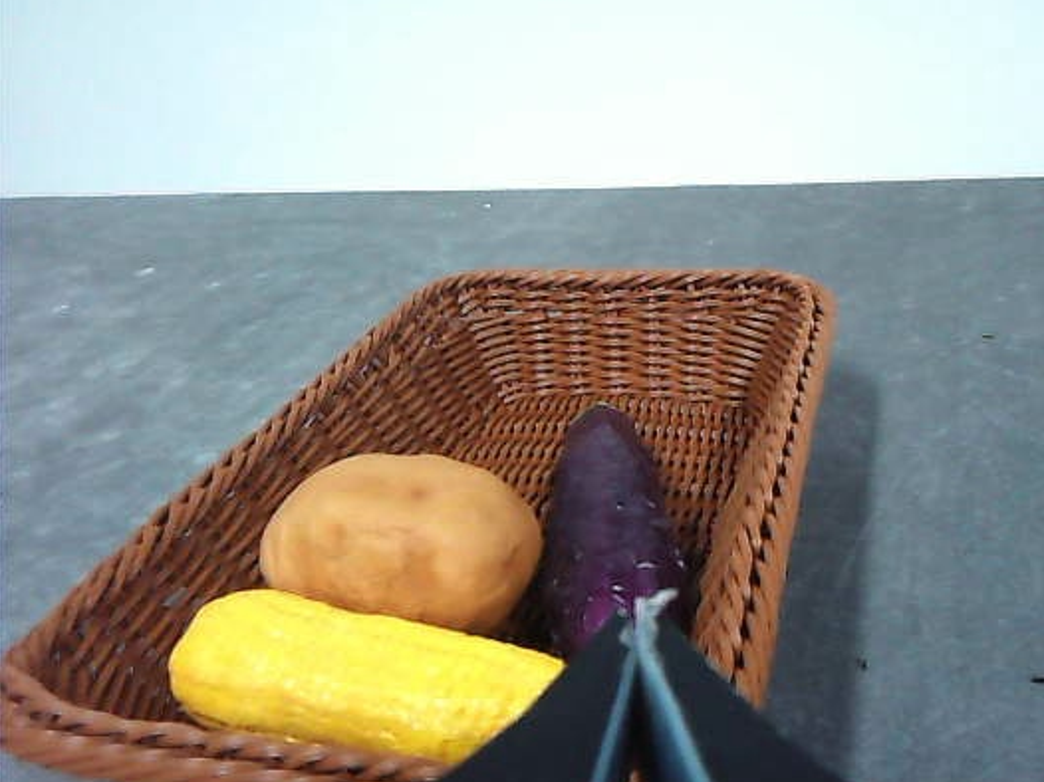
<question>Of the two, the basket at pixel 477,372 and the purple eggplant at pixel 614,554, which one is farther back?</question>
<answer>The basket.</answer>
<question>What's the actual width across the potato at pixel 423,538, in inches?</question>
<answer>2.0 inches.</answer>
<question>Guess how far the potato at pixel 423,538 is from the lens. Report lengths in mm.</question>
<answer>253 millimetres.</answer>
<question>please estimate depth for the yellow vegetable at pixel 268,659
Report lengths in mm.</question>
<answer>235 millimetres.</answer>
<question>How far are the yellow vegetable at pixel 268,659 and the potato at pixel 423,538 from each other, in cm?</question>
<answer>5.0 centimetres.</answer>
